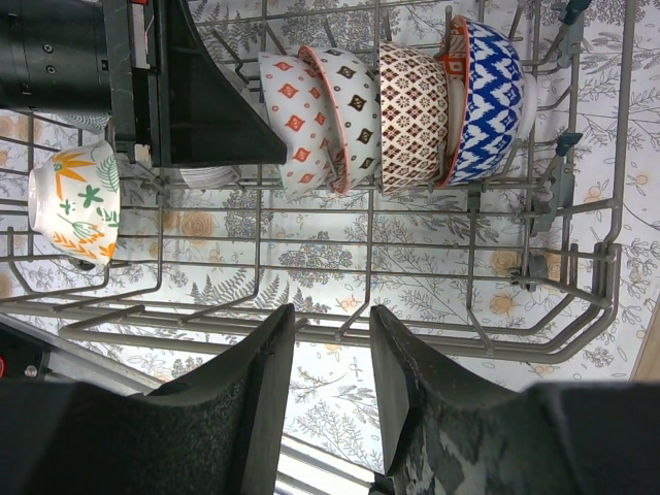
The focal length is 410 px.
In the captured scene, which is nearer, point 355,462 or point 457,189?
point 457,189

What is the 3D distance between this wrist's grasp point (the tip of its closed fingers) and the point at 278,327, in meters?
0.041

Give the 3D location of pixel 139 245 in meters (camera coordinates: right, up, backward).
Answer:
(-0.221, 0.007, -0.459)

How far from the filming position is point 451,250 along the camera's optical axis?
0.381 metres

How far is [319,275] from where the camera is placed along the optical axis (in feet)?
1.349

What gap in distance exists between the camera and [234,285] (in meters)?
0.433

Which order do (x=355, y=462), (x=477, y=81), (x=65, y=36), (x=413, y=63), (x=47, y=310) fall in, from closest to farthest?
(x=65, y=36), (x=477, y=81), (x=413, y=63), (x=47, y=310), (x=355, y=462)

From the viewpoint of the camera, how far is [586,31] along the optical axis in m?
0.352

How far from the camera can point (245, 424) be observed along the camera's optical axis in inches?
2.72

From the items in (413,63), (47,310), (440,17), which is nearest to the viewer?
(413,63)

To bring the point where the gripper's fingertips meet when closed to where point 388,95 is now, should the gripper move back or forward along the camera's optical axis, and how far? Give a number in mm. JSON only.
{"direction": "forward", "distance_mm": 108}

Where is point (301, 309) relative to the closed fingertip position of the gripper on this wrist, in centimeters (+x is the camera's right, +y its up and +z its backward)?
(-3.2, -4.1, -26.8)

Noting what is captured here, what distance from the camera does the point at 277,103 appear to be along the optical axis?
27.4cm

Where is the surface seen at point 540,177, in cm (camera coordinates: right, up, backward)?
(16.9, 6.1, -32.8)

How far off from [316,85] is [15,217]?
0.451 m

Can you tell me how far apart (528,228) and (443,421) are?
0.352 m

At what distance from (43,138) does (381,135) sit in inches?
17.72

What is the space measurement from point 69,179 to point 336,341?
0.883 feet

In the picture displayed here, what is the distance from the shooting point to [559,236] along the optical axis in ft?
1.177

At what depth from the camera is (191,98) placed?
222 mm

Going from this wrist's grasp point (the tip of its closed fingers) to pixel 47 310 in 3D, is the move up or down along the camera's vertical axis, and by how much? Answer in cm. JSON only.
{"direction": "down", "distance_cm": 2.4}

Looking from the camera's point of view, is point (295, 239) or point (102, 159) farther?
point (295, 239)

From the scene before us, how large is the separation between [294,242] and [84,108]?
0.773 feet

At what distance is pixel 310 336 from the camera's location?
0.249 m

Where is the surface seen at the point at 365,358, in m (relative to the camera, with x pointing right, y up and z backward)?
(0.032, -0.105, -0.402)

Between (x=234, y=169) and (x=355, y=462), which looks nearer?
(x=234, y=169)

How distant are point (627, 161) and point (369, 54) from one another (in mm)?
253
